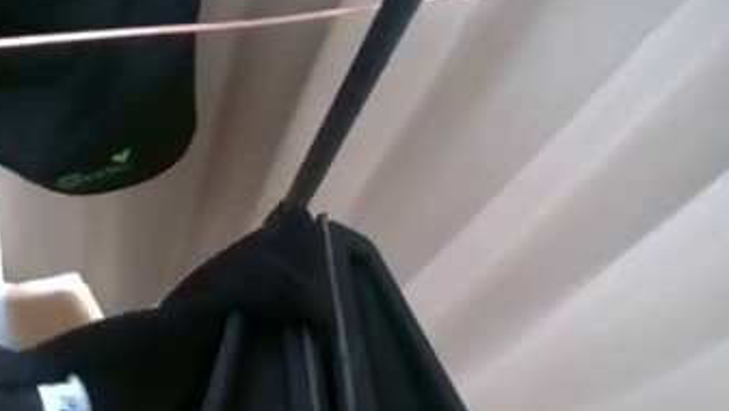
If I'm looking through this camera, how far away is point (511, 171) in cm? Just the number.
80.3
How far would I have to move to get from point (444, 299) to point (574, 345) in a straight line in cm? Just the number.
18.6
Tell me the distance between the camera and point (107, 275). Measure in cm. Just the number.
120.8
farther from camera: point (273, 50) or point (444, 299)?
point (444, 299)
From this vantage point, how far off is point (228, 210) in cm? Just the number.
101.3
What distance is point (574, 345) from the camera at in cm? Just the number.
100.8
